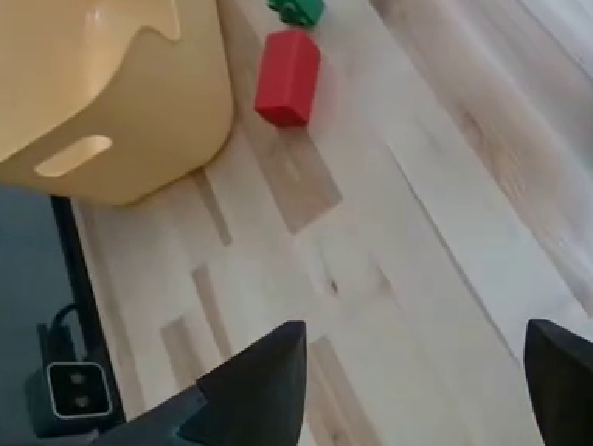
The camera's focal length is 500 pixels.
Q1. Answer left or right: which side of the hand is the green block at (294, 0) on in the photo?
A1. Left

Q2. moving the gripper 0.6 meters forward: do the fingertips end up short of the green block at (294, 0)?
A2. No

